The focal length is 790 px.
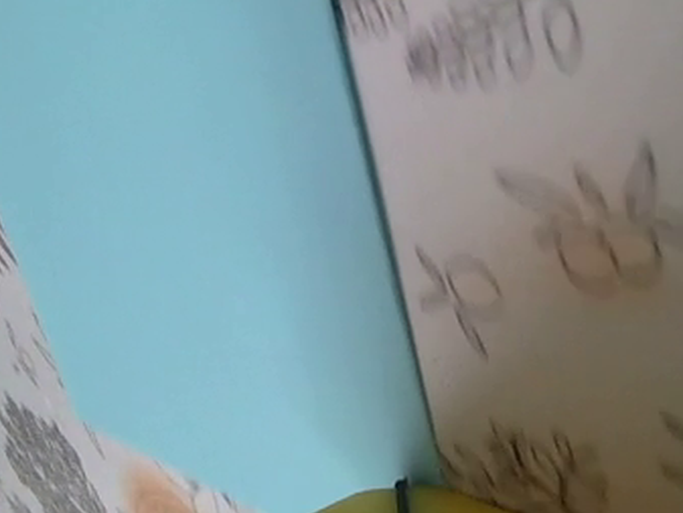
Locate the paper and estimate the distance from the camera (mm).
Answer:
[130,84], 97 mm

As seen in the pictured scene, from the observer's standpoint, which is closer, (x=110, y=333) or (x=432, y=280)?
(x=432, y=280)

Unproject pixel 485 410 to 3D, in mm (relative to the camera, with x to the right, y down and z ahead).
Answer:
(14, 15, 78)

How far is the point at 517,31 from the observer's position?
5.7 cm

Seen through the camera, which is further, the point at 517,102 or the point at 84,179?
the point at 84,179

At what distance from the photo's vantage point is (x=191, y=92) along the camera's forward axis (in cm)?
8.9

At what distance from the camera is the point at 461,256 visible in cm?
7.2

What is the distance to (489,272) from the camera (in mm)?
70

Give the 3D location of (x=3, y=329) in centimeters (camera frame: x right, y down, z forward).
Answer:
(-7.3, 1.6, 17.6)

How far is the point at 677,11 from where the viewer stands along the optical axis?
0.05 meters

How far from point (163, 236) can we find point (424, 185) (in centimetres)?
4.8

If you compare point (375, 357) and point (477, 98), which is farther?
point (375, 357)

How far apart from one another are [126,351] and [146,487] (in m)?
0.04

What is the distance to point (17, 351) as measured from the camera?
0.579 ft

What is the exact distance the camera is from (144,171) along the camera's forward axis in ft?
0.34

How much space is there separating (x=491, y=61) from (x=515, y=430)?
36mm

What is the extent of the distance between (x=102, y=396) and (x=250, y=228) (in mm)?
74

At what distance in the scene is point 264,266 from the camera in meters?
0.09
